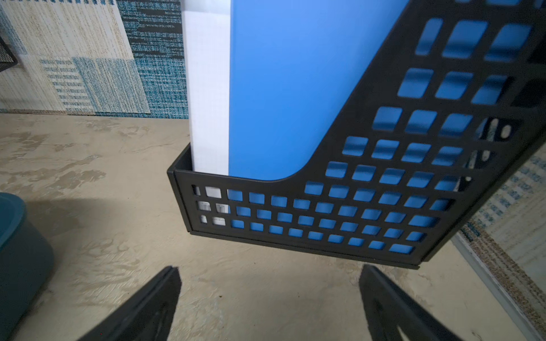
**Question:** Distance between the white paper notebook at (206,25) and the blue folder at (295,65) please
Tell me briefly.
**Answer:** Straight line: 71 mm.

